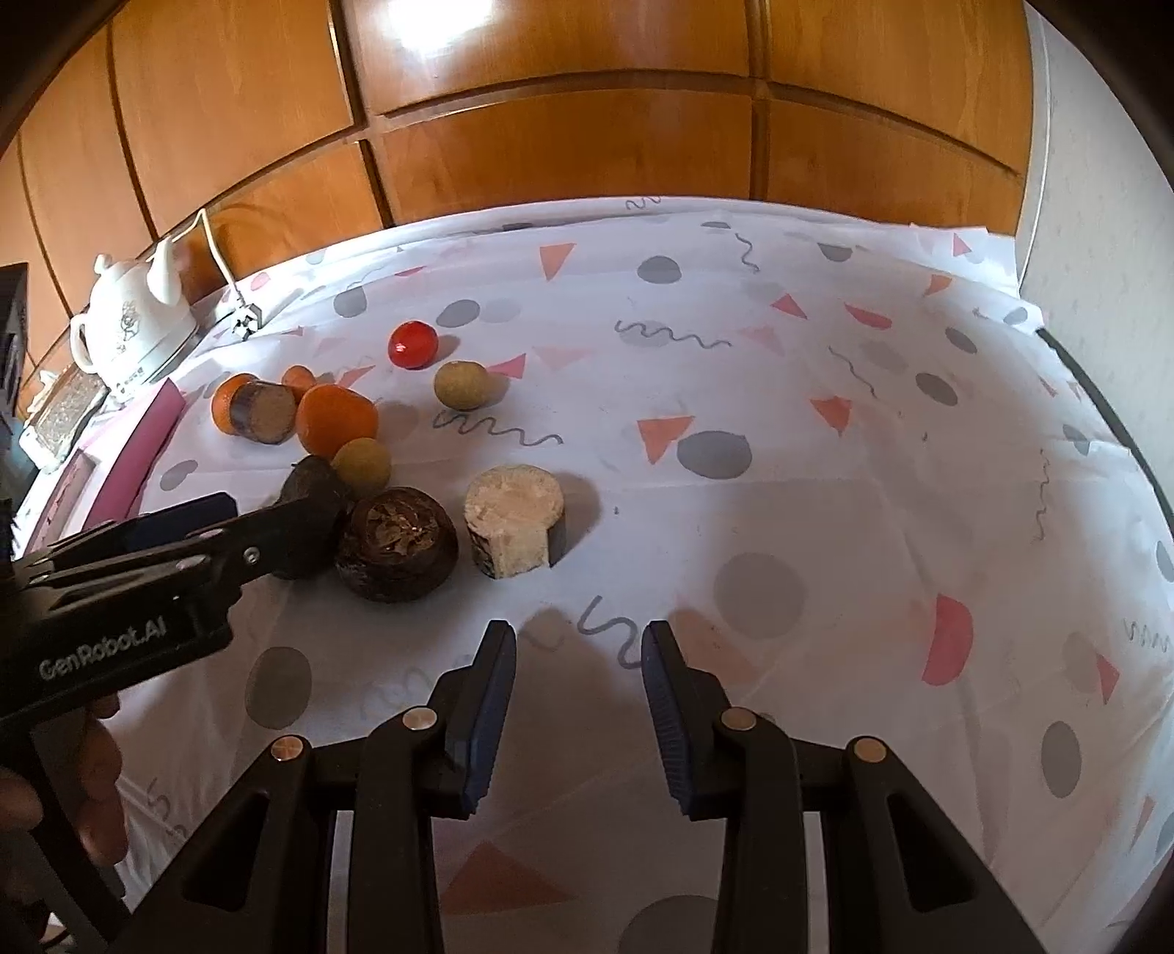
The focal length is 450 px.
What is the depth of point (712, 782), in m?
0.064
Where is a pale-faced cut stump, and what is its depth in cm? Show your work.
Pixel: (514, 525)
Endpoints: (504, 465), (529, 571)
Size in pixels = sqrt((529 - 504)^2 + (571 - 465)^2) = 109 px
Actual size ≈ 3.5 cm
Distance = focal length * actual size / size in pixels = 450 * 3.5 / 109 = 14.4 cm
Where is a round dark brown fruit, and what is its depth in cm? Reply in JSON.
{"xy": [397, 540], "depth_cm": 13.8}
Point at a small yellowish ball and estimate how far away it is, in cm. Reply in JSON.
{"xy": [362, 464], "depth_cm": 16.7}
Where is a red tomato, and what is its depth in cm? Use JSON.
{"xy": [413, 343], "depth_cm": 22.9}
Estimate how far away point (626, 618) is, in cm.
13.4
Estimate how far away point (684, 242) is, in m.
0.265
